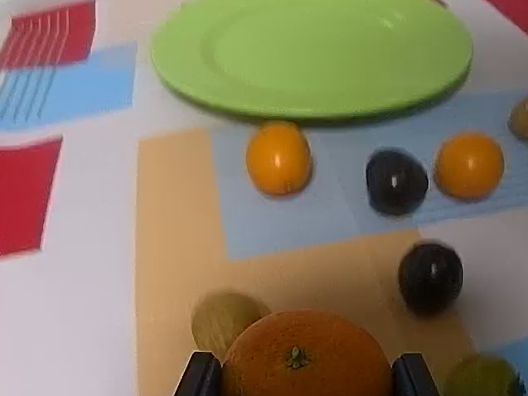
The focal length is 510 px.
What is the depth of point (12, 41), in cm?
36.3
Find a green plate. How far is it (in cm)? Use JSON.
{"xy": [300, 46], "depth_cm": 33.8}
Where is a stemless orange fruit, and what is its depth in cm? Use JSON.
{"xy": [277, 151], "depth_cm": 22.8}
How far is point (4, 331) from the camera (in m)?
0.190
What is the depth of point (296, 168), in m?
0.230
